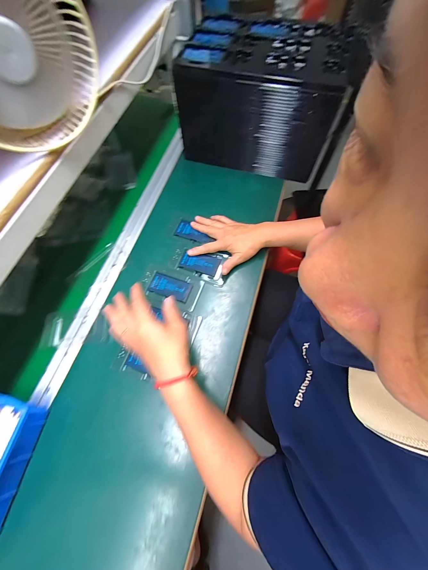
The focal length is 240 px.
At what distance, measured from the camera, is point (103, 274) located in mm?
526

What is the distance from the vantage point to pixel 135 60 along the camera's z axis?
45.9 cm

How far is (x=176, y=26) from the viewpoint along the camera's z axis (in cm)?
54.4

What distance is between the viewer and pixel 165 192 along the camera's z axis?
594 mm

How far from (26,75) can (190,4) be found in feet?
1.547

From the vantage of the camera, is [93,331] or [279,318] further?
[279,318]

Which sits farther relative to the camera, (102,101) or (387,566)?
(102,101)

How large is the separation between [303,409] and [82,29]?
0.523 m

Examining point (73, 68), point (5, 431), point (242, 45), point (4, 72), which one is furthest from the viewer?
point (242, 45)

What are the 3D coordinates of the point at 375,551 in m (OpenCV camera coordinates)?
(0.093, 0.153, 0.136)

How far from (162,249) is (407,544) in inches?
20.20

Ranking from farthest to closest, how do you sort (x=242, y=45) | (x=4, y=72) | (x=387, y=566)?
(x=242, y=45), (x=4, y=72), (x=387, y=566)

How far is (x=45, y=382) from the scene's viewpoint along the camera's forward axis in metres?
0.442

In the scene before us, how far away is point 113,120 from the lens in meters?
0.437

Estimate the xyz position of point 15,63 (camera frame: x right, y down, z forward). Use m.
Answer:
(-0.227, -0.254, 0.271)

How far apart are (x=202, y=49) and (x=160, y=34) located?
11.1 centimetres

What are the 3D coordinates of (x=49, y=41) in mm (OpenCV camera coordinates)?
(-214, -317, 307)

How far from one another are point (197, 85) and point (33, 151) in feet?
1.075

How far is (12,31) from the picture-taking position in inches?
9.91

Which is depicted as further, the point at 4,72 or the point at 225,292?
the point at 225,292

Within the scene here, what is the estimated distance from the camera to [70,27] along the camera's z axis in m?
0.304

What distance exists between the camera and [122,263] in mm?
539

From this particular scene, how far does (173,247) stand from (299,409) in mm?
405
